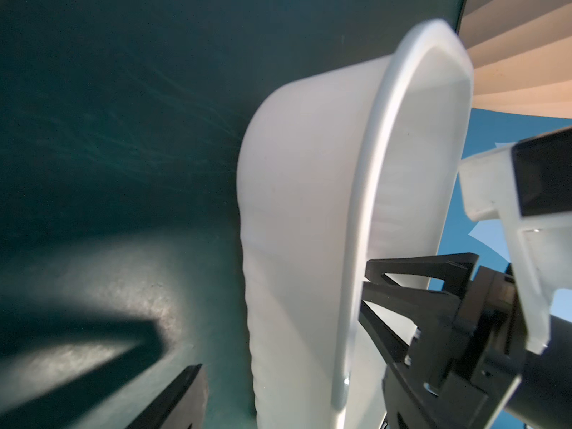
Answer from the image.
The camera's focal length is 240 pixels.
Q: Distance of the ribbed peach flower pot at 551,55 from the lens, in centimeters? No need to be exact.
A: Roughly 25 centimeters.
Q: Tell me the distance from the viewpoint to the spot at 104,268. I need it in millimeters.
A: I'd estimate 77 millimeters.
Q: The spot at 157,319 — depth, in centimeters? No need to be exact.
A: 9 centimeters.
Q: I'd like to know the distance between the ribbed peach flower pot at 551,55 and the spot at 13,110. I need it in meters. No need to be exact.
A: Approximately 0.41 meters.
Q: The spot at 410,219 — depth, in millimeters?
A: It's roughly 188 millimeters from the lens.
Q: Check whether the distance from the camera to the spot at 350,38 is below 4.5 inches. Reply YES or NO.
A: NO.
